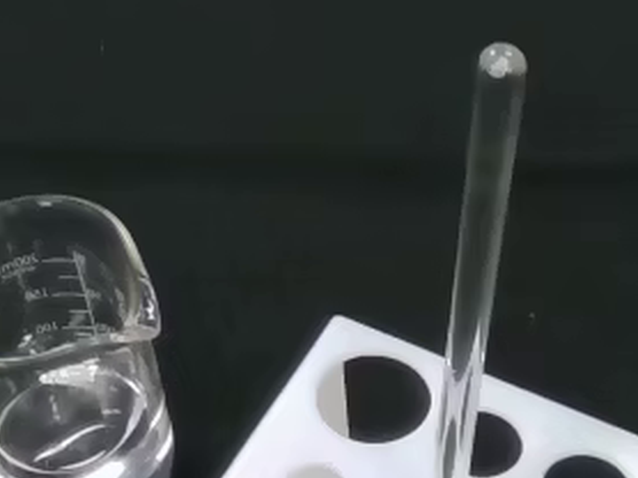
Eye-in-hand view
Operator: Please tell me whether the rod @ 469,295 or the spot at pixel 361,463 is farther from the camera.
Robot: spot at pixel 361,463
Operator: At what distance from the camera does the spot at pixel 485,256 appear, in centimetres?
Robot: 26.8
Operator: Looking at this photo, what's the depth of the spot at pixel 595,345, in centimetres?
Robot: 50.6
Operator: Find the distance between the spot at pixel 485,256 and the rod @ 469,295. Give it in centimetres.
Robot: 1.1
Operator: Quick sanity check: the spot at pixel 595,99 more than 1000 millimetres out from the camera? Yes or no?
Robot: no
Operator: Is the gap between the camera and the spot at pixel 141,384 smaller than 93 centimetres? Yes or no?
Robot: yes
